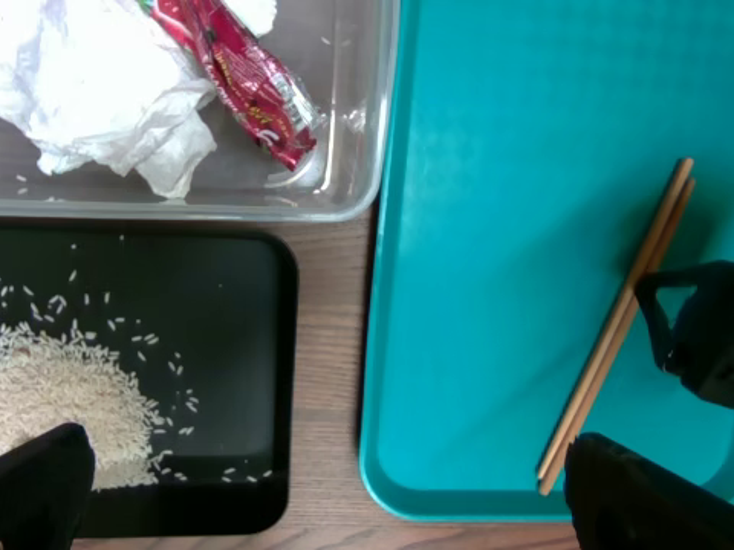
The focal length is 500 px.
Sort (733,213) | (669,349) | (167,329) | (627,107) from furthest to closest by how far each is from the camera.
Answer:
(733,213) → (627,107) → (167,329) → (669,349)

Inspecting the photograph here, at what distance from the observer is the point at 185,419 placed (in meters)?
0.317

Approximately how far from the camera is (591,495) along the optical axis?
0.090 meters

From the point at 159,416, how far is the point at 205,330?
0.065 metres

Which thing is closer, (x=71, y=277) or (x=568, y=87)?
(x=71, y=277)

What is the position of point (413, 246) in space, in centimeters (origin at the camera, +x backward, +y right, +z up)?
(-32.5, 2.9, 1.8)

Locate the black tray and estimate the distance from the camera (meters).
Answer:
(230,306), 0.310 meters

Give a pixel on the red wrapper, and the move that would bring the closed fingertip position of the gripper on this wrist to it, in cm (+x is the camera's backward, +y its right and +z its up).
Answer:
(242, 80), offset (-16.2, -5.8, 13.7)

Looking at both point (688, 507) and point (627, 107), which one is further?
point (627, 107)

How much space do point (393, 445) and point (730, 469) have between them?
0.853 ft

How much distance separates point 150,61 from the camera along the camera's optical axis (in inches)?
9.27

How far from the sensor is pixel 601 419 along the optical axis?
37.1 centimetres

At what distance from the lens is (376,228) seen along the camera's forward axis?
12.25 inches

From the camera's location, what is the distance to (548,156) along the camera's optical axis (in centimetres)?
33.0

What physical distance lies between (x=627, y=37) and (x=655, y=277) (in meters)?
0.154

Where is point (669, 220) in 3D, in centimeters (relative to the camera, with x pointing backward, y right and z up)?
(-35.1, 20.5, 3.7)

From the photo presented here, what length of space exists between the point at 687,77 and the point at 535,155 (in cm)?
11.3

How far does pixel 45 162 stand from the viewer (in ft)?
0.865

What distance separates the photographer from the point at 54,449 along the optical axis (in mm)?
79

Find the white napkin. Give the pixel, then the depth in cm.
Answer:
[86, 84], 23.1 cm
